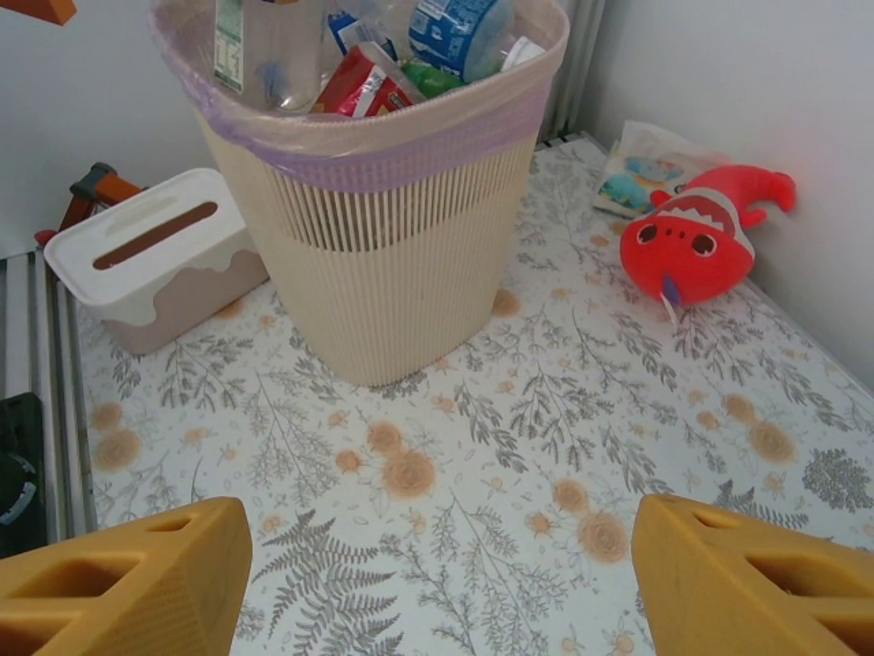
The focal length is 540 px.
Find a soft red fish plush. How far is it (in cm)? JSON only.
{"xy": [687, 252], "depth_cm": 53.8}
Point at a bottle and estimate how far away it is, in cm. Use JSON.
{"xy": [466, 37], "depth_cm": 35.8}
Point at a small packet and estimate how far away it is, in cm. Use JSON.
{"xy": [369, 85], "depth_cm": 33.3}
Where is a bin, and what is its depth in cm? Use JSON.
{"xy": [380, 217], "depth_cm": 35.6}
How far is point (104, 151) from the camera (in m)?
0.591
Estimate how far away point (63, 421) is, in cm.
50.4
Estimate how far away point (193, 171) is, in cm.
59.0
